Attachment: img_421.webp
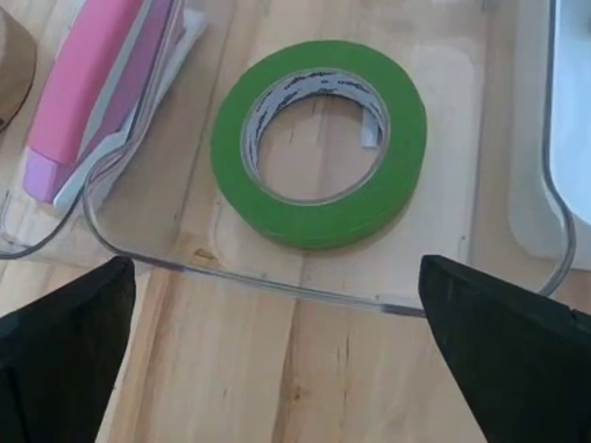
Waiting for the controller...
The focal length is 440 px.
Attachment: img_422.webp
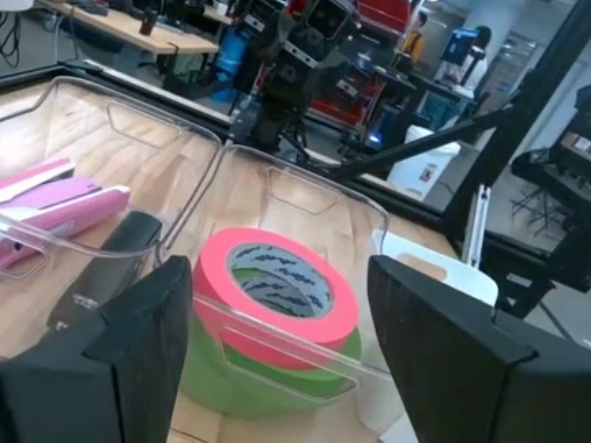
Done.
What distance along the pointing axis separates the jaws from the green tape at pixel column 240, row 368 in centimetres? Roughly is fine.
13 cm
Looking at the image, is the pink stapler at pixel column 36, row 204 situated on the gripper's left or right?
left
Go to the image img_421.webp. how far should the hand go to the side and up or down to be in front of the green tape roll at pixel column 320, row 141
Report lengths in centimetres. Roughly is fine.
4 cm right; 0 cm up
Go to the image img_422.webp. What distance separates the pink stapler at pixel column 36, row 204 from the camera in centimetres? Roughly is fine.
37 cm
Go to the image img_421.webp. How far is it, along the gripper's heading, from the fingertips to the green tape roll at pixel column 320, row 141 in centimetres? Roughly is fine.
16 cm
